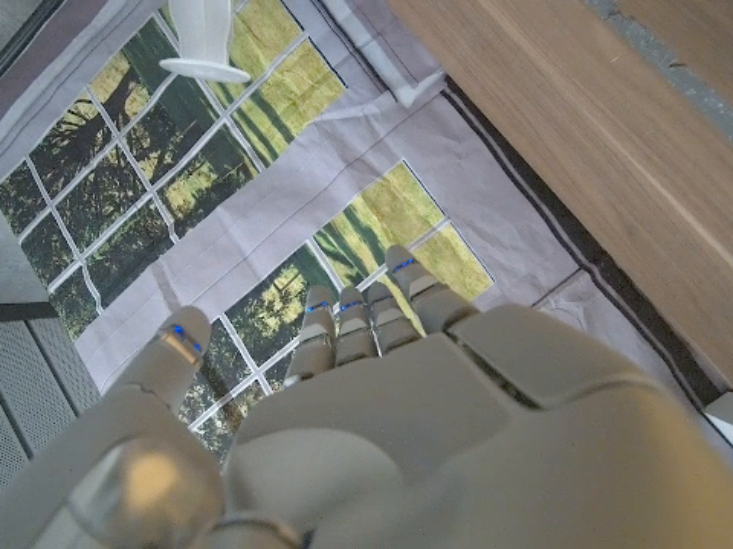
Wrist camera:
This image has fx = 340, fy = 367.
Does point column 61, row 173 appear closer to the camera than point column 46, row 353 in this picture?
A: Yes B: No
A
Tell me how far into the scene point column 25, row 296 sits, measured from the camera.
A: 126.7 cm B: 60.0 cm
A
What's the camera depth reading for point column 246, row 170?
A: 21.1 cm B: 100.5 cm C: 35.5 cm D: 59.7 cm
D
From the camera, how far is point column 121, row 160?
A: 38.6 cm B: 63.2 cm
B
Determine whether point column 135, row 232 is positioned at a distance of less than 40 cm from the camera.
A: No B: Yes
A
Could you estimate how far point column 301, row 255 is from the camera?
A: 56.0 cm B: 110.4 cm C: 78.6 cm D: 39.9 cm
A
